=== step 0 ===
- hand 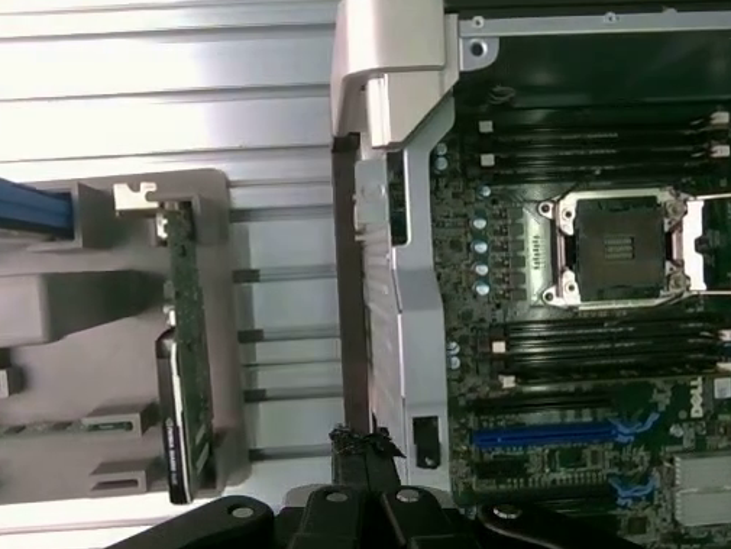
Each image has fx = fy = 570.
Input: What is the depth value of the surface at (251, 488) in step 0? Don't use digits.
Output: thirty-eight centimetres
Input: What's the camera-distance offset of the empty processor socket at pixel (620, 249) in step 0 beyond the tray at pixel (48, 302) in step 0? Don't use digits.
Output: fifteen centimetres
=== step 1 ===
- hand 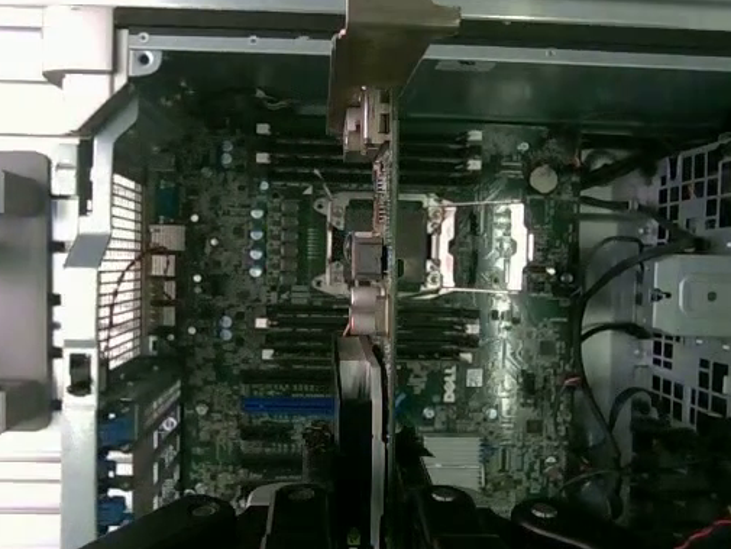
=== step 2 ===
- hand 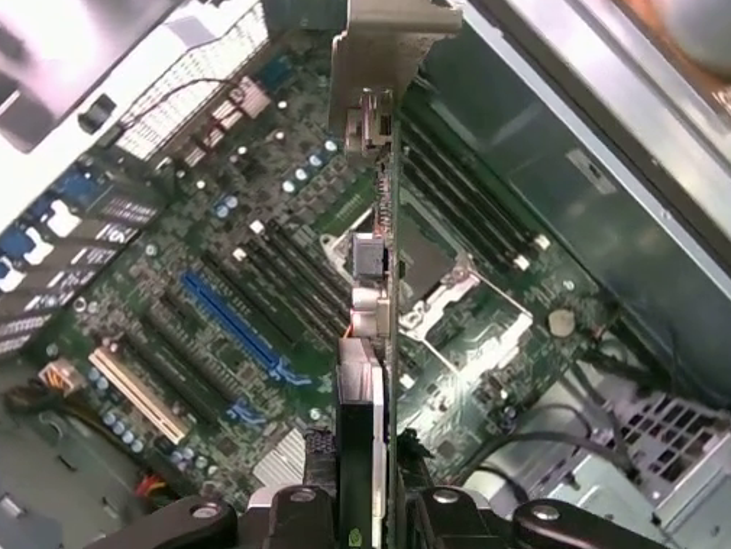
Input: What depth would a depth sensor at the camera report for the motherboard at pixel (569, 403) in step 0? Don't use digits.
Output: thirty-seven centimetres
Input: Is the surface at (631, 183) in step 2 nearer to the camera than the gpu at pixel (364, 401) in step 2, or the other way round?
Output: the gpu at pixel (364, 401) in step 2
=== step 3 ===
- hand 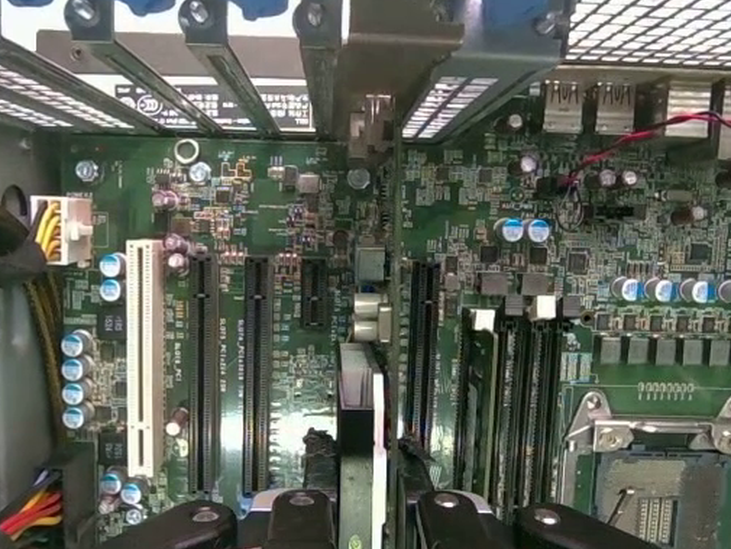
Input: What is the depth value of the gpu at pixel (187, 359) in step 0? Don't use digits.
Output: thirty centimetres
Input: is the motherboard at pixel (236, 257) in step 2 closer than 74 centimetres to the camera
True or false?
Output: true
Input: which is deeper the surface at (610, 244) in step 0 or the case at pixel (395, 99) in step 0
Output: the surface at (610, 244) in step 0
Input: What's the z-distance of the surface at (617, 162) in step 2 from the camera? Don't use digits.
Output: twenty-seven centimetres
